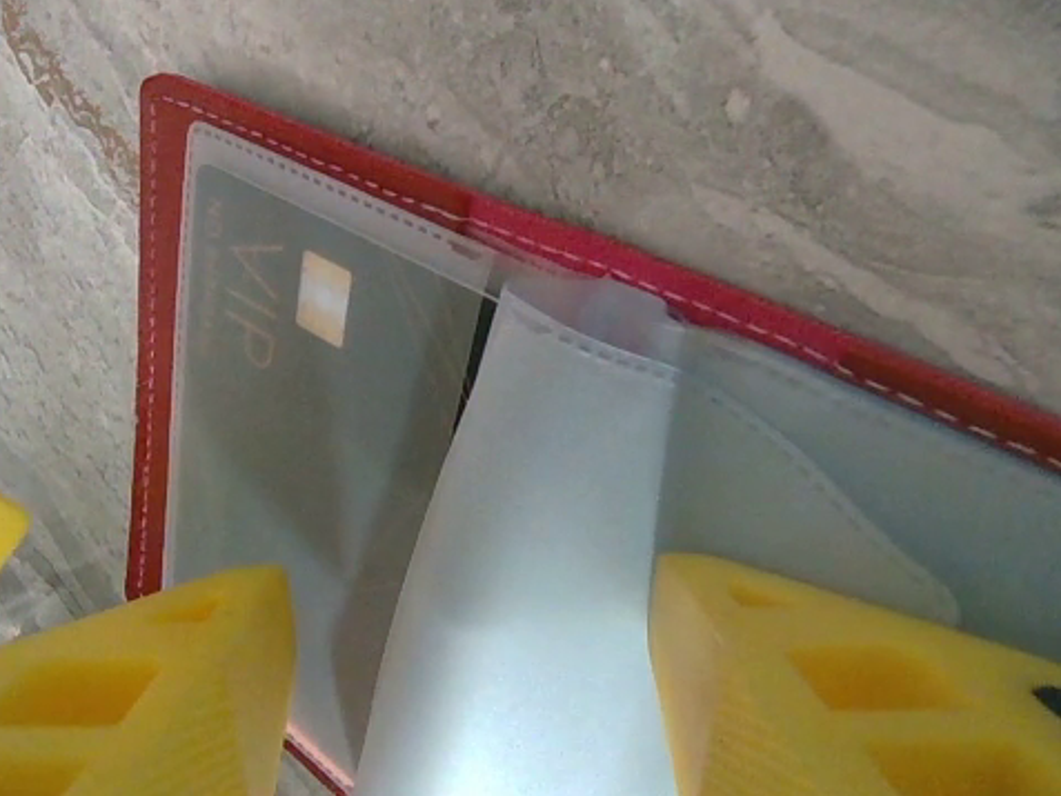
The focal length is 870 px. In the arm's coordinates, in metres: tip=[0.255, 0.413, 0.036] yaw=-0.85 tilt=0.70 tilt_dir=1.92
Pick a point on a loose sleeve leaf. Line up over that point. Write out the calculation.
Loose sleeve leaf: at (528, 450)
Going straight down, the gripper lands at: (493, 586)
Gap right in the image: about 0.005 m
Gap up in the image: about 0.017 m
Image right, in the arm's axes = (cos(yaw), sin(yaw)) = (cos(-0.85), sin(-0.85)) = (0.660, -0.751)
Image up, in the arm's axes = (-sin(yaw), cos(yaw)) = (0.751, 0.660)
Move = gap right * image right + gap up * image up = 0.005 * (0.660, -0.751) + 0.017 * (0.751, 0.660) = (0.016, 0.007) m
Goal = tip + move = (0.255, 0.413) + (0.016, 0.007) = (0.271, 0.420) m
Distance to move = sqrt(0.016^2 + 0.007^2) = 0.017 m
Already lined up (within 0.02 m)? 0.017 < 0.02, so yes
